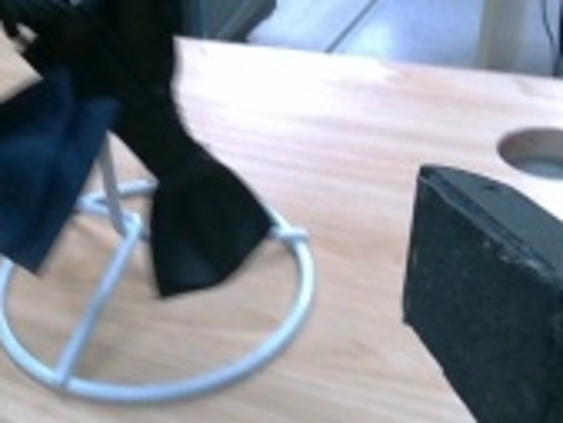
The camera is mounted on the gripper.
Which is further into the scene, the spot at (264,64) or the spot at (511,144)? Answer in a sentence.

In this photo, of the spot at (264,64) and the spot at (511,144), the more distant one is the spot at (264,64).

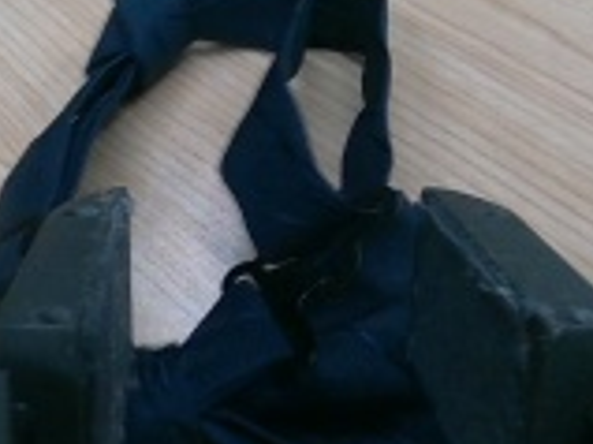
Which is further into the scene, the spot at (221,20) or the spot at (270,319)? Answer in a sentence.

In this photo, of the spot at (221,20) and the spot at (270,319), the more distant one is the spot at (221,20).

